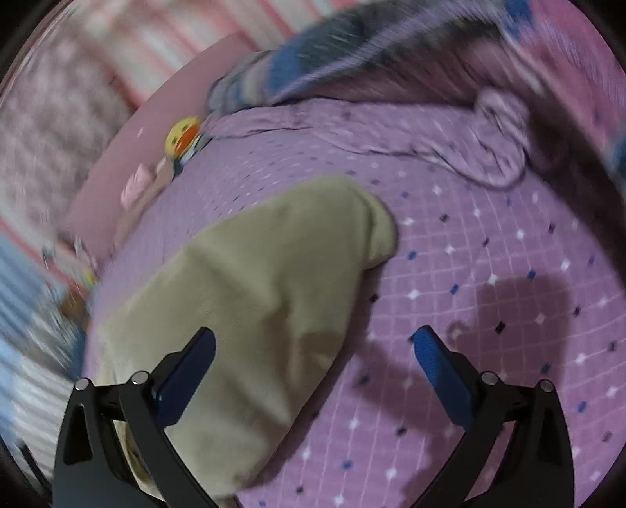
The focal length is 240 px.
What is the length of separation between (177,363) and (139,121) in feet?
5.981

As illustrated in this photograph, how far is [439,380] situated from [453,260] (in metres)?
0.150

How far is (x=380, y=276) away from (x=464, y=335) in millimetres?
100

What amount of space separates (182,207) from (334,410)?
0.795 metres

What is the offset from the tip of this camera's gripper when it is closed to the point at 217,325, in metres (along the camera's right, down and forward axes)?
(-0.073, 0.014, 0.036)

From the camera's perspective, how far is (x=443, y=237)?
213mm

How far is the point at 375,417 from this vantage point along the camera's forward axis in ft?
0.526

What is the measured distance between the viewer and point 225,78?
1057 mm

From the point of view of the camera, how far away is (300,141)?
47.4 centimetres

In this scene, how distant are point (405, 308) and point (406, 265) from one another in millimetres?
44

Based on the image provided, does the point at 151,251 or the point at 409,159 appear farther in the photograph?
the point at 151,251

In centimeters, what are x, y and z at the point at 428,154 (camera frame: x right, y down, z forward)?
(13.9, -12.5, 24.9)

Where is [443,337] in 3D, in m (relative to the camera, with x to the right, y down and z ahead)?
(0.105, 0.064, 0.167)

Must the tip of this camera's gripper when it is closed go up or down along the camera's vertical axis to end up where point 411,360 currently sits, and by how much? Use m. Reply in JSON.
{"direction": "down", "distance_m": 0.047}

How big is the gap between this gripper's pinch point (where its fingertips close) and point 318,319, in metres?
0.069

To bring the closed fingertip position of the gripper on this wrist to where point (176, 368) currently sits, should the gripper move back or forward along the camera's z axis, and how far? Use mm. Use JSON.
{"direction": "back", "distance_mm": 60}

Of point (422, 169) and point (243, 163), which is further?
point (243, 163)

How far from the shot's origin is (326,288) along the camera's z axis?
0.207 meters

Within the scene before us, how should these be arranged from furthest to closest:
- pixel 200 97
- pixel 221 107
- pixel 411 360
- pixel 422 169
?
pixel 200 97, pixel 221 107, pixel 422 169, pixel 411 360

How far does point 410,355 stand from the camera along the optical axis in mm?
175

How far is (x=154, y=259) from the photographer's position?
2.089ft

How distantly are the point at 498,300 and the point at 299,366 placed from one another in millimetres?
175

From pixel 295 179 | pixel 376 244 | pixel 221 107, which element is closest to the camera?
pixel 376 244

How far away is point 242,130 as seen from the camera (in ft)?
2.224

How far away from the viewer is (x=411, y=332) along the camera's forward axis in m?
0.186

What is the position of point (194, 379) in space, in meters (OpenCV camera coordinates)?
(-0.047, 0.048, 0.078)

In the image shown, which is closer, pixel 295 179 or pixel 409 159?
pixel 409 159
